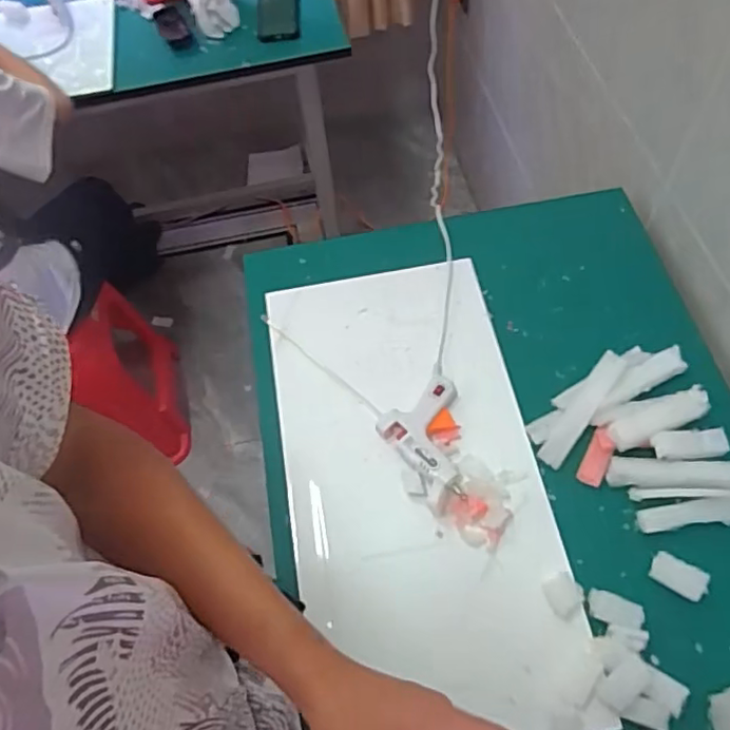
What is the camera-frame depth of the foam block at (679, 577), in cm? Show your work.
Edge pixels: (651, 562), (708, 591)
Actual size across the view ≈ 7.0 cm
Size in pixels = sqrt((708 - 651)^2 + (591 - 562)^2) = 64 px
Focal length ≈ 630 px
Depth = focal length * actual size / size in pixels = 630 * 7.0 / 64 = 68.9 cm
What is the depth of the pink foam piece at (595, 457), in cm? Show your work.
Edge pixels: (606, 428), (584, 484)
Actual size across the view ≈ 7.3 cm
Size in pixels = sqrt((606 - 584)^2 + (484 - 428)^2) = 60 px
Depth = focal length * actual size / size in pixels = 630 * 7.3 / 60 = 76.7 cm
